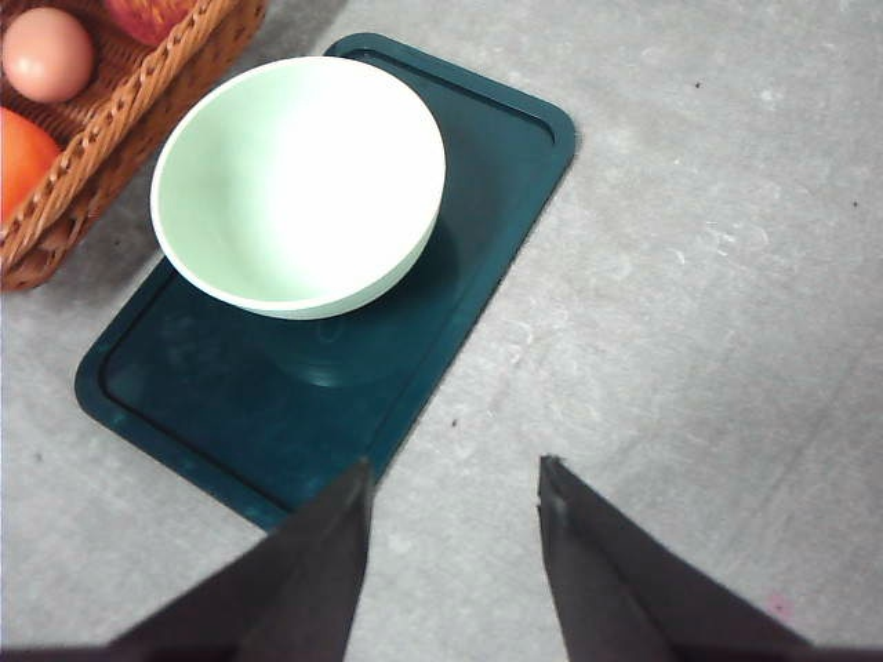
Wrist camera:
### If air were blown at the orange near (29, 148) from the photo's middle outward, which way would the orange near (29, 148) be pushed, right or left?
Left.

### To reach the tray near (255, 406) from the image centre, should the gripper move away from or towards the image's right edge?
Away from.

